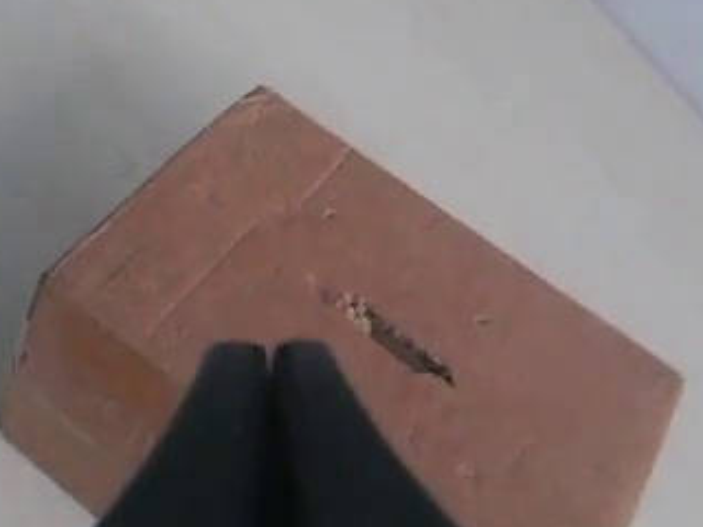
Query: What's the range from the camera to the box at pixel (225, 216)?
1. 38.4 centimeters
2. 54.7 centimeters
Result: 1
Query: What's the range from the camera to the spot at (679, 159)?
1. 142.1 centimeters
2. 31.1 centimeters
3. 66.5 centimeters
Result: 3
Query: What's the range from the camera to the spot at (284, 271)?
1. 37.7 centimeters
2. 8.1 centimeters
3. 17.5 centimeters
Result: 1
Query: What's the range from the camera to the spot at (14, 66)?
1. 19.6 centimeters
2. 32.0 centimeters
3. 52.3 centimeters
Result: 3
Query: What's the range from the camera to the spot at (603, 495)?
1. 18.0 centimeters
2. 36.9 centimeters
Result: 2
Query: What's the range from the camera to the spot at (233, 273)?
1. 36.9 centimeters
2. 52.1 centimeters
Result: 1
